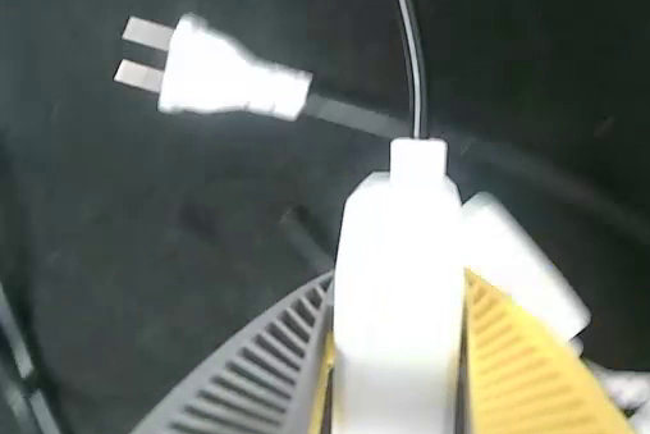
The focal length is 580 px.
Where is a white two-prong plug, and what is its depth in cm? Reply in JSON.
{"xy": [219, 85], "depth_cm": 16.6}
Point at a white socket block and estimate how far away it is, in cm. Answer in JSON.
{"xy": [394, 320], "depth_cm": 11.5}
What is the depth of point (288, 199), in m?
0.181
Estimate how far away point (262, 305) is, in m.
0.191
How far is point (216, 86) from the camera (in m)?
0.166
